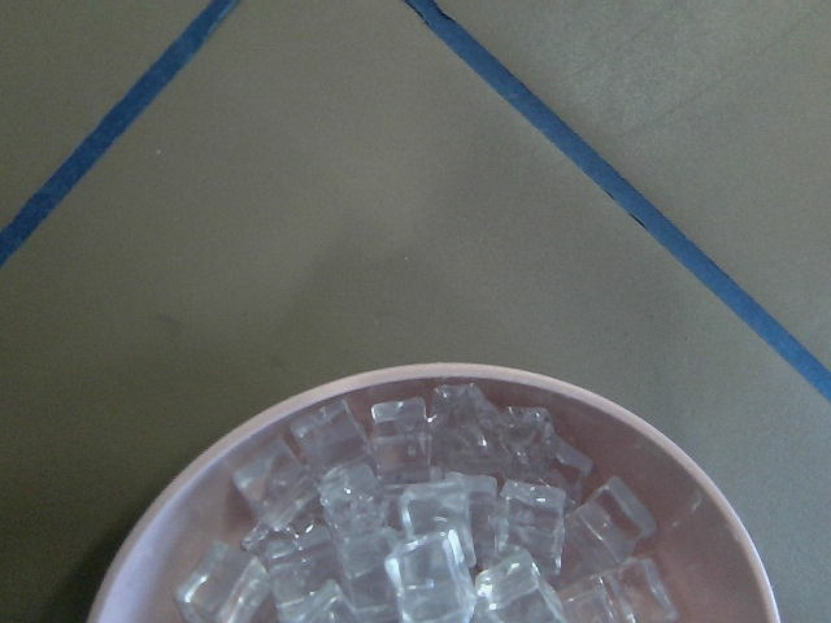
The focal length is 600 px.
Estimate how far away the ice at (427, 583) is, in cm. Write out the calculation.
Real size ≈ 2.5 cm
Edges: (397, 593), (468, 572)
Size in pixels = √((468 - 397)² + (593 - 572)²) = 74 px
Depth = focal length × real size / size in pixels = 600 × 2.5 / 74 = 20.3 cm
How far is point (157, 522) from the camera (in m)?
0.161
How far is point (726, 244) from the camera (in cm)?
27.1
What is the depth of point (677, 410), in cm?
27.3
